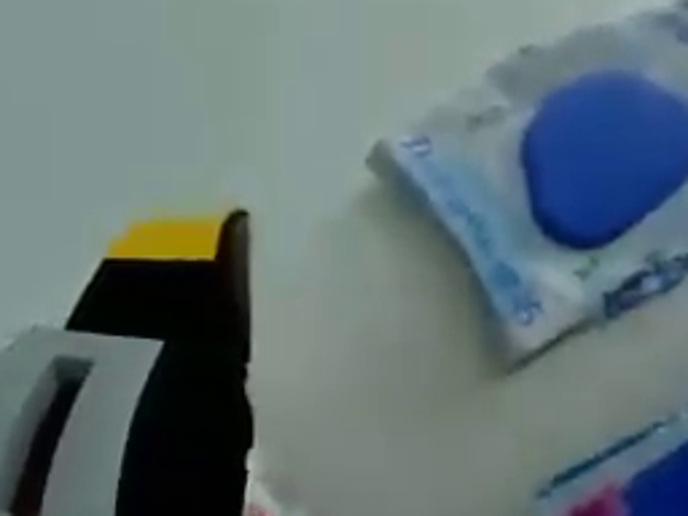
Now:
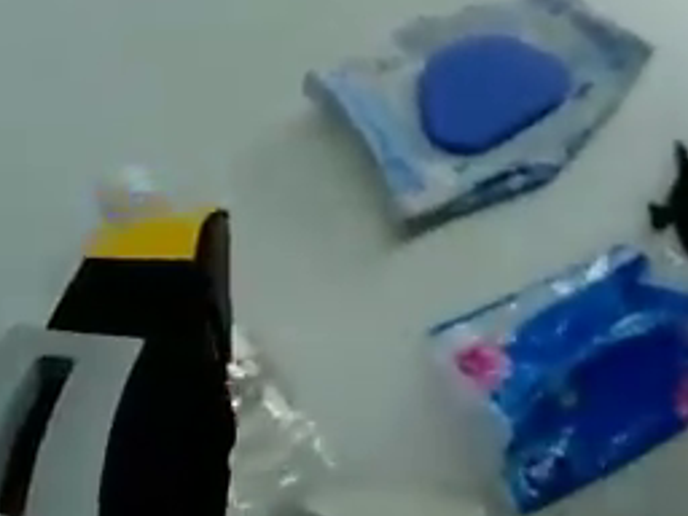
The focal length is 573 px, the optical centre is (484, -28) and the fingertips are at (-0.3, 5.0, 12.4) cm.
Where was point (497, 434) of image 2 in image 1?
out of view
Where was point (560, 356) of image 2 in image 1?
out of view
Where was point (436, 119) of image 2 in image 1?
[550, 198]
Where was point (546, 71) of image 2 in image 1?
[679, 123]
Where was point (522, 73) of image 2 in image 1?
[651, 128]
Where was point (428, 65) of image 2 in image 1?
[537, 117]
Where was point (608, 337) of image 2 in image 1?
out of view
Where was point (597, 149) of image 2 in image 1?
out of view
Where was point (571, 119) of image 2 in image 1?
out of view
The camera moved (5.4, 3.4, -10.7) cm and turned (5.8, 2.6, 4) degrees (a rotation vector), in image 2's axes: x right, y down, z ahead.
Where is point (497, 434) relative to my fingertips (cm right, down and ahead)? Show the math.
In image 1: out of view, so can't triangulate
Depth by eye: about 17.9 cm
Right of the camera: about 0.5 cm
Down from the camera: about 19.0 cm
From the fingertips = (right, down, depth) - fingertips = (0.5, 19.0, 17.9) - (-0.3, 5.0, 12.4) = (0.8, 14.0, 5.5) cm
Would the fingertips close on that exact spot? no
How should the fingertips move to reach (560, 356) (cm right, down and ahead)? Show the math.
In image 1: out of view, so can't triangulate
Depth by eye: about 22.0 cm
Right of the camera: about 3.5 cm
Down from the camera: about 17.7 cm
From the fingertips = (right, down, depth) - fingertips = (3.5, 17.7, 22.0) - (-0.3, 5.0, 12.4) = (3.8, 12.7, 9.6) cm
Would the fingertips close on that exact spot? no
